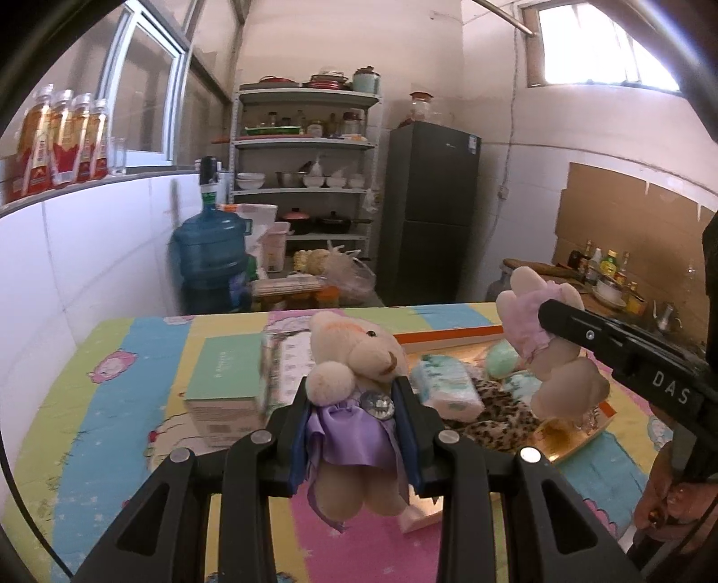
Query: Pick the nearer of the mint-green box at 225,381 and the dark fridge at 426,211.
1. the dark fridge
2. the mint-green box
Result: 2.
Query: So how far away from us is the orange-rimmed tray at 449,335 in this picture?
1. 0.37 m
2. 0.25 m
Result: 1.
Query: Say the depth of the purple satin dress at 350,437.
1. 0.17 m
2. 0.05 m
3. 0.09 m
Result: 3.
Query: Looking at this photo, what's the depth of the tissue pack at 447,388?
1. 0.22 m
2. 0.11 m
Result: 1.
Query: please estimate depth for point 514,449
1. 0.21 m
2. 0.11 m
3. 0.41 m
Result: 1.
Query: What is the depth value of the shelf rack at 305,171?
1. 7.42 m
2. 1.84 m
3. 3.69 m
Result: 2.
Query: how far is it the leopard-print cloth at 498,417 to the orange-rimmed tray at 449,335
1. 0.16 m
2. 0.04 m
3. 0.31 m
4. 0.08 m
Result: 1.
